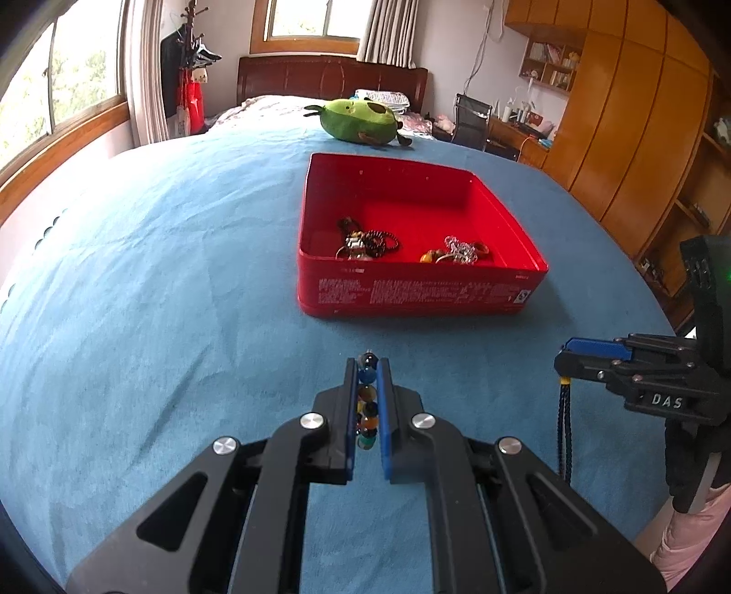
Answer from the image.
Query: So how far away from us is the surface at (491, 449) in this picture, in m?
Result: 0.069
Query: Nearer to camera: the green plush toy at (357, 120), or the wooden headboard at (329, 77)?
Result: green plush toy
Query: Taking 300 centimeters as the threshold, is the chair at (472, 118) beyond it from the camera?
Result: No.
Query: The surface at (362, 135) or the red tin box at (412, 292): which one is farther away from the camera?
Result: surface at (362, 135)
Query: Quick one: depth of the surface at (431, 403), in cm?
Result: 21.3
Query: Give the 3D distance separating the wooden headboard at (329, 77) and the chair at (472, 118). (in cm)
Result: 135.6
